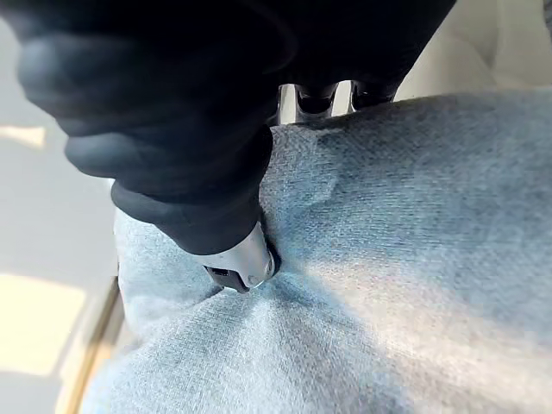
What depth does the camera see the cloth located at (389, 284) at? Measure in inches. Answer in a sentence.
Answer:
Measured from the camera, the cloth located at (389, 284) is 3.3 inches away.
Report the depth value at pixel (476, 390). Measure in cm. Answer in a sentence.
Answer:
Seen from the camera, pixel (476, 390) lies at a depth of 7.1 centimeters.
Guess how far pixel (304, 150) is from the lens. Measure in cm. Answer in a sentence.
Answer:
Relative to the camera, pixel (304, 150) sits at a depth of 8.8 centimeters.
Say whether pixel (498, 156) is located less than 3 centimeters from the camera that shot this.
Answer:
no
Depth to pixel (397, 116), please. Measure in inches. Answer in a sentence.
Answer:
Pixel (397, 116) sits 3.2 inches from the camera.
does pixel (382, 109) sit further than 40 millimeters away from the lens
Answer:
yes
